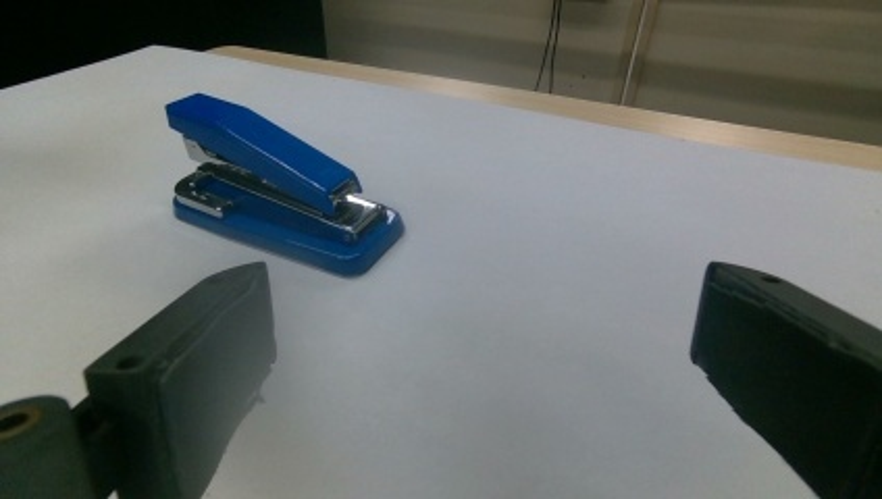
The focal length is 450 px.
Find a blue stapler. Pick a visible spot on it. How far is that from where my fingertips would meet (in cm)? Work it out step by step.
Where the fingertips would meet: at (476, 275), depth ≈ 11.2 cm
Blue stapler: at (267, 192), depth ≈ 23.4 cm
Forward = object depth - fingertip depth = 23.4 - 11.2 = 12.2 cm
Right of the fingertips ≈ -9.8 cm
Down from the fingertips ≈ -3.6 cm
Distance = sqrt(forward^2 + right^2 + down^2) = sqrt(12.2^2 + (-9.8)^2 + (-3.6)^2) = 16.1 cm
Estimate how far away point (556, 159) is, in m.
0.30
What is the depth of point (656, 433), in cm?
15.2
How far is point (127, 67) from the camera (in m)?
0.48
